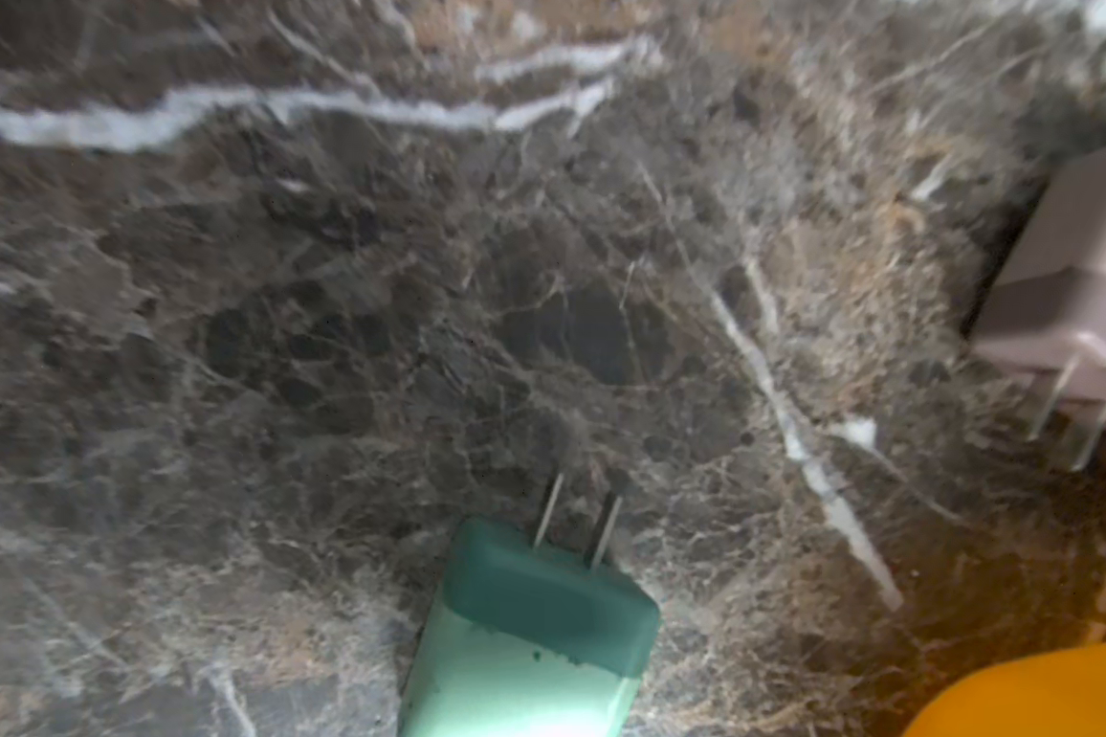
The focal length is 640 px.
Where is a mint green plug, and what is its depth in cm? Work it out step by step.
Location: (541, 628)
Opposite edges: (428, 615), (640, 685)
Span in the image = sqrt((640 - 428)**2 + (685 - 615)**2) = 223 px
Real span ~ 4.2 cm
Distance from the camera = focal length * real span / span in the image = 640 * 4.2 / 223 = 12.1 cm
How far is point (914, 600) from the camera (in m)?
0.15
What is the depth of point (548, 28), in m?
0.14
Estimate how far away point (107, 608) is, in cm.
13.7
